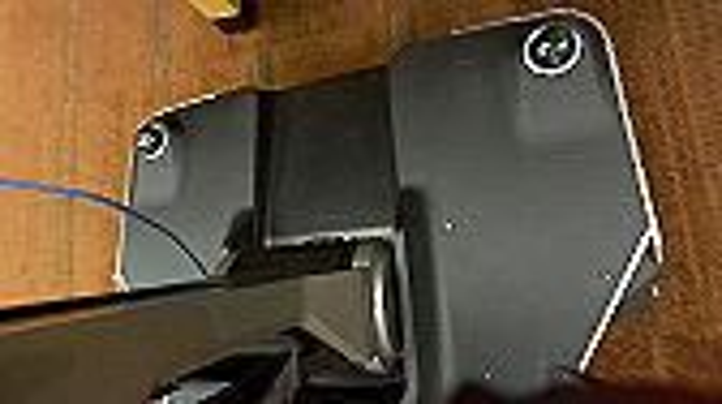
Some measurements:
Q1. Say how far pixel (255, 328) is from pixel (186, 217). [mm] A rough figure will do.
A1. 375 mm.

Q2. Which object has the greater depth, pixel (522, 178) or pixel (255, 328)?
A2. Pixel (522, 178).

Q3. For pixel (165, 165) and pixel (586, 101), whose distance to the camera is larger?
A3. Pixel (165, 165).

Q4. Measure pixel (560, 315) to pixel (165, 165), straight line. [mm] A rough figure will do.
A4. 535 mm.

